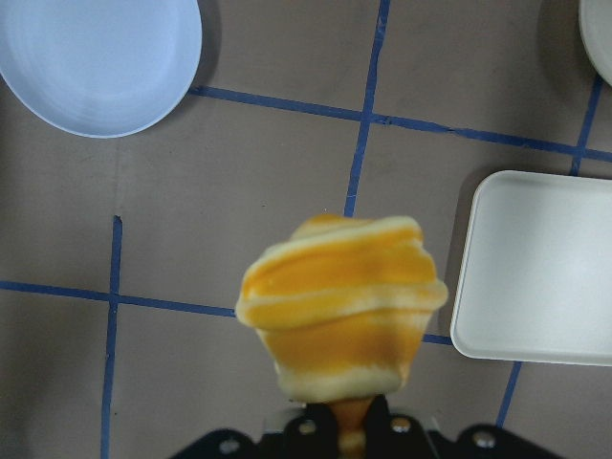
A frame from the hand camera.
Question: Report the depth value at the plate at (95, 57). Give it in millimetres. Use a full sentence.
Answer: The plate at (95, 57) appears at a camera distance of 439 mm.

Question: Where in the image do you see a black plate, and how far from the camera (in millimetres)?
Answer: I can't see the black plate here.

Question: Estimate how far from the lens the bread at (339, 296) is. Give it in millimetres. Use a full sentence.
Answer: The bread at (339, 296) appears at a camera distance of 135 mm.

